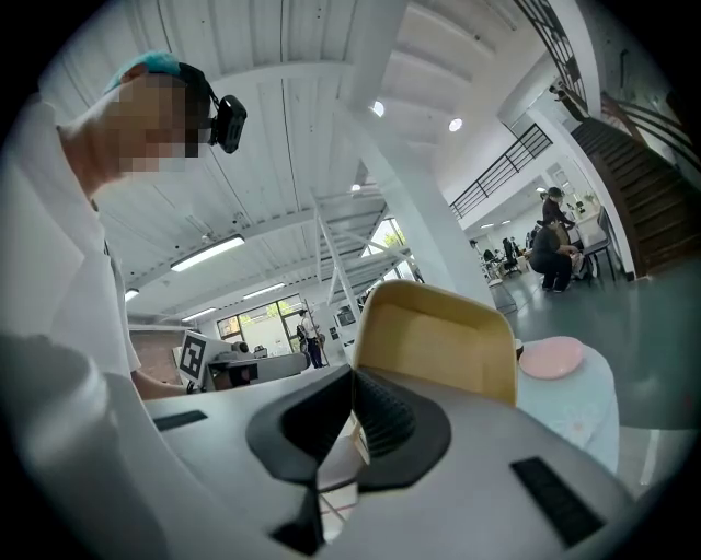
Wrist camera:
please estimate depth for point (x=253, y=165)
134cm

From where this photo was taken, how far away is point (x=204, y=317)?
397cm

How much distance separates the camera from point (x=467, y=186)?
438cm

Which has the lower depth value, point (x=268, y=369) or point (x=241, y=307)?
point (x=268, y=369)

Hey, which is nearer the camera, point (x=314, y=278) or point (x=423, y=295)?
point (x=423, y=295)

